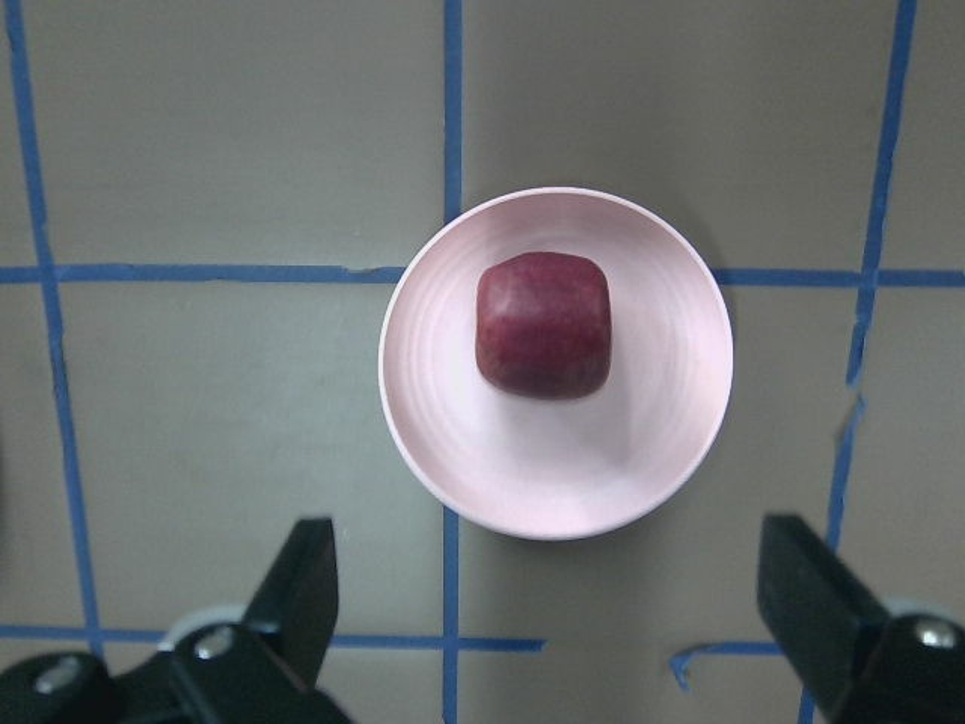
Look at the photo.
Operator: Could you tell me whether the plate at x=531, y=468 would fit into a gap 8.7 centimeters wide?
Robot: No
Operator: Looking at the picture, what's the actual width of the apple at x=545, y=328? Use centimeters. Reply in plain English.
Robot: The real width of the apple at x=545, y=328 is roughly 6.4 centimeters.
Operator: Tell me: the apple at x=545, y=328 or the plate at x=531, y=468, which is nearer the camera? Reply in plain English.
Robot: From the camera's viewpoint, the closer of the apple at x=545, y=328 and the plate at x=531, y=468 is the apple.
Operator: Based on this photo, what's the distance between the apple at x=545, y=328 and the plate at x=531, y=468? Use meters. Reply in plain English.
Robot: The plate at x=531, y=468 lies at a distance from the apple at x=545, y=328 of about 0.128 meters.
